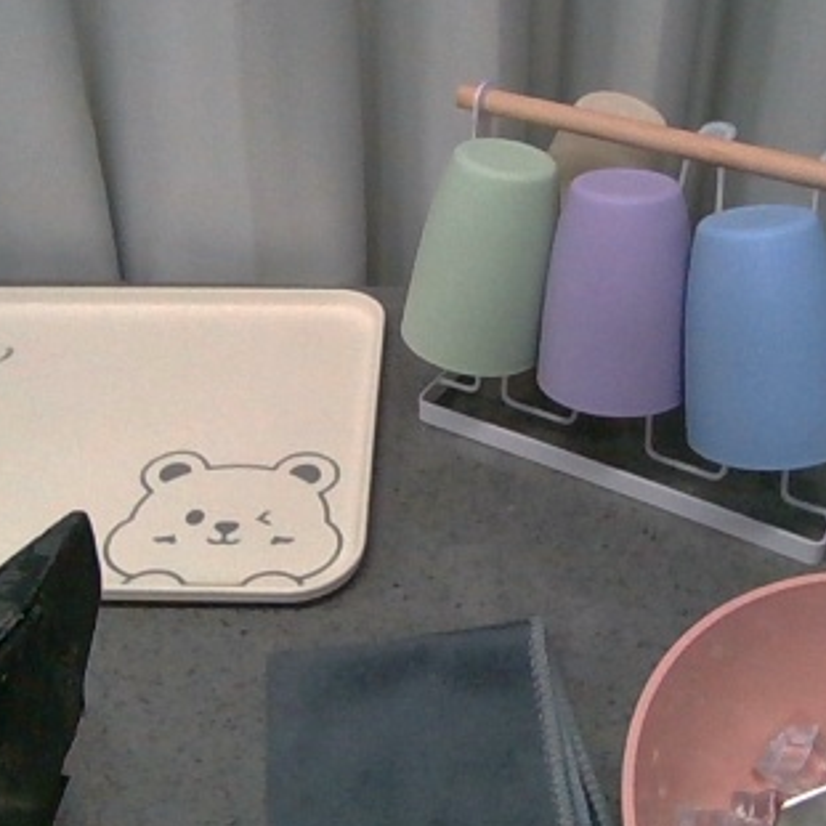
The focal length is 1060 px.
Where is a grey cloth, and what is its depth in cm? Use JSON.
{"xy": [434, 795], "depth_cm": 39.6}
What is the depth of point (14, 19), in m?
0.643
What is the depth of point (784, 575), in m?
0.506
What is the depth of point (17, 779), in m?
0.084
